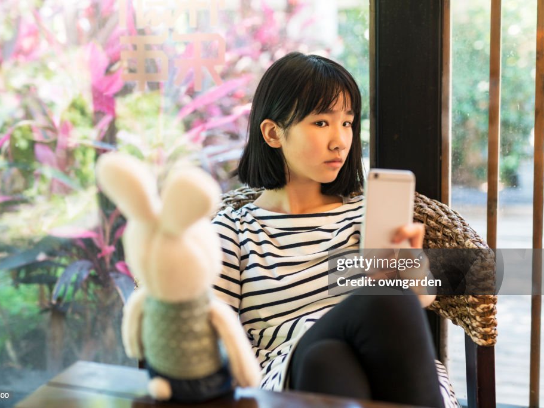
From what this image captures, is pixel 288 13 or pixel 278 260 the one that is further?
pixel 288 13

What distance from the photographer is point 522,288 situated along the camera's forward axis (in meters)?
1.38

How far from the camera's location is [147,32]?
1558mm

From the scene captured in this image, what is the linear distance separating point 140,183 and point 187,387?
28 centimetres

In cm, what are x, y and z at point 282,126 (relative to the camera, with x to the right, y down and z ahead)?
(2, -18, 120)

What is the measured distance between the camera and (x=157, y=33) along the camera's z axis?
155 centimetres

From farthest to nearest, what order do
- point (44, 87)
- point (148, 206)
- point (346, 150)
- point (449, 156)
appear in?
point (44, 87)
point (449, 156)
point (346, 150)
point (148, 206)

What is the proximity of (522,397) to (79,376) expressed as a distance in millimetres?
1207

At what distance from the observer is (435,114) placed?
1343mm

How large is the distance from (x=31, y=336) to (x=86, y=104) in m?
0.84

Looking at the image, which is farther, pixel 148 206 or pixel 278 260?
pixel 278 260

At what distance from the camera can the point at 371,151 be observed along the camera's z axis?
1437 millimetres

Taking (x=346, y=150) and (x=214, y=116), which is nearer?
(x=346, y=150)

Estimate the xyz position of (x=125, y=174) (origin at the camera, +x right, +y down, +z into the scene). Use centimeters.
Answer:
(-17, -3, 59)

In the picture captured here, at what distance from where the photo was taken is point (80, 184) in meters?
1.69

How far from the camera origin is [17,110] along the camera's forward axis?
1.69m

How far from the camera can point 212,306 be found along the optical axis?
27.3 inches

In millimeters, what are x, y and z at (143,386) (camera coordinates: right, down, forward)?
(-187, 264, 746)

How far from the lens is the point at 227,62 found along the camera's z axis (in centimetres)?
152

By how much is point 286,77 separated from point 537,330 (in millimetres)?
935

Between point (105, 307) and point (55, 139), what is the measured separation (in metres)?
0.58

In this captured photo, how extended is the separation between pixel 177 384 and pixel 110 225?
3.59 feet

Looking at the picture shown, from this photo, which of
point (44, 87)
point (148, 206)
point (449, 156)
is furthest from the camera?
point (44, 87)
